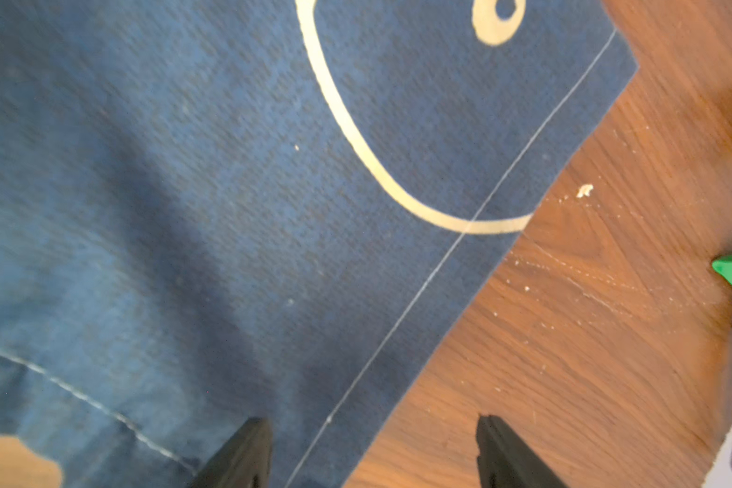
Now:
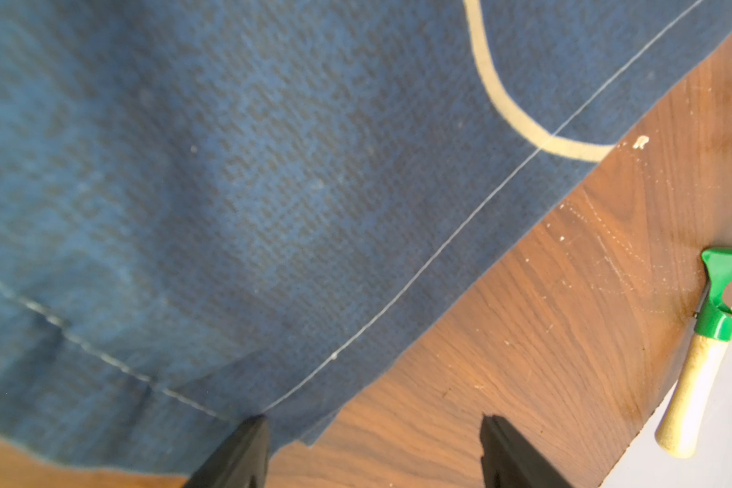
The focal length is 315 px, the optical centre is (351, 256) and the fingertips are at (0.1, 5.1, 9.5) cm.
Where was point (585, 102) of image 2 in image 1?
[492, 191]
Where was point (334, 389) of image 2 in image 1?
[336, 451]
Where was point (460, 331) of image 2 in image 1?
[444, 385]
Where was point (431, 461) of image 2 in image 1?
out of view
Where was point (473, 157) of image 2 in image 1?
[408, 253]
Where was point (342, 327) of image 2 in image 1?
[331, 396]
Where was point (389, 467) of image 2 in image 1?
out of view
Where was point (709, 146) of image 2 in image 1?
[671, 170]
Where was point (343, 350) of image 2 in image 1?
[335, 413]
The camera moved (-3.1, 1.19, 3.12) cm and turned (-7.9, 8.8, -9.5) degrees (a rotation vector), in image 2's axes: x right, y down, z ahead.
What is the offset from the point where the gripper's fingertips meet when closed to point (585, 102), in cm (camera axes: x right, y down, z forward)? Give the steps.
Same point in image 1: (492, 191)
Lens distortion: small
With the camera's turn undone = (492, 191) rotated by (7.9, -8.8, 9.5) degrees = (453, 169)
Shift in x = 453 - 585 = -132 px
Pixels from centre = 453 - 351 = 102 px
Depth = (focal length * move right - pixels from centre * move ahead) / shift = (315 * (-3.1) - 102 * 3.12) / (-132) = (-976.5 - 318.24) / (-132) = -1294.74 / (-132) = 9.8 cm
Right of the camera ≈ 7.3 cm
Down from the camera ≈ -4.5 cm
Offset = (right, down, depth) - fingertips = (7.3, -4.5, 9.8) - (0.1, 5.1, 9.5) = (7.2, -9.6, 0.3) cm
Between the fingers? no
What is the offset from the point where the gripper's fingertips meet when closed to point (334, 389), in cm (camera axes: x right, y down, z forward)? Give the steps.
Same point in image 1: (336, 451)
Lens distortion: small
With the camera's turn undone = (336, 451) rotated by (7.9, -8.8, 9.5) degrees = (262, 391)
Shift in x = 262 - 334 = -72 px
Pixels from centre = 262 - 351 = -89 px
Depth = (focal length * move right - pixels from centre * move ahead) / shift = (315 * (-3.1) - (-89) * 3.12) / (-72) = (-976.5 - (-277.68)) / (-72) = -698.82 / (-72) = 9.7 cm
Right of the camera ≈ -0.5 cm
Down from the camera ≈ 3.8 cm
Offset = (right, down, depth) - fingertips = (-0.5, 3.8, 9.7) - (0.1, 5.1, 9.5) = (-0.6, -1.3, 0.2) cm
Between the fingers? maybe
